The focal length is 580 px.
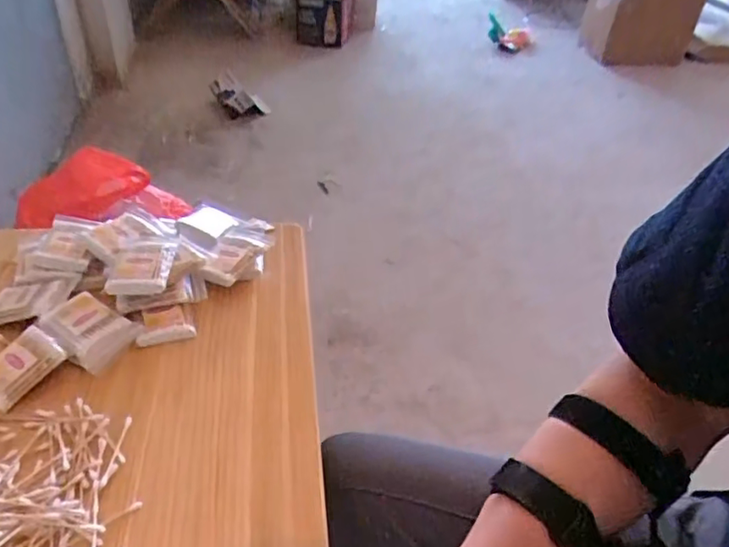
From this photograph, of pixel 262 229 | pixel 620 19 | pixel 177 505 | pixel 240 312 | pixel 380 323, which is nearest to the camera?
pixel 177 505

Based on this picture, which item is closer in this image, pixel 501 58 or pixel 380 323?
pixel 380 323

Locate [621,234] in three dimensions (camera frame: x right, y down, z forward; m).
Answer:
(0.977, -0.147, 2.272)

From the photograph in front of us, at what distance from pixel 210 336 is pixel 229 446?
13.8cm

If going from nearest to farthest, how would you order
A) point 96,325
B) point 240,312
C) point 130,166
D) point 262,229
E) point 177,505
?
point 177,505 → point 96,325 → point 240,312 → point 262,229 → point 130,166

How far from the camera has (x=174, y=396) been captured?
574 mm

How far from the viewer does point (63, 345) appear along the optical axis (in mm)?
569

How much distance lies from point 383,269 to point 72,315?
1271 mm

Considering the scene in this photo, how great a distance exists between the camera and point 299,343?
67.9 cm

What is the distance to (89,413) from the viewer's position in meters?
0.528

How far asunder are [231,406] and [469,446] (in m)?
0.816

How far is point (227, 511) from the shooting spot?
0.494m

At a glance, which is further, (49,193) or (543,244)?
(543,244)

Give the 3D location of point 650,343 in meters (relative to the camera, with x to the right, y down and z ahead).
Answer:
(0.177, 0.043, 0.372)

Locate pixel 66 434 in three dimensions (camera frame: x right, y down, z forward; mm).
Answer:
(-274, 148, 516)

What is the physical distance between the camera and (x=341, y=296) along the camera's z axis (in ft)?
5.384

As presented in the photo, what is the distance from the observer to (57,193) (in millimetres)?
1432

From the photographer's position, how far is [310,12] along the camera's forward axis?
96.25 inches

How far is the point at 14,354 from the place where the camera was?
0.557m

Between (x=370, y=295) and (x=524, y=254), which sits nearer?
(x=370, y=295)

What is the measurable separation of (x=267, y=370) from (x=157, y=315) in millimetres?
139

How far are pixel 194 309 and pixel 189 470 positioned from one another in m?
0.192

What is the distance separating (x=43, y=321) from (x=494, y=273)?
1619 mm
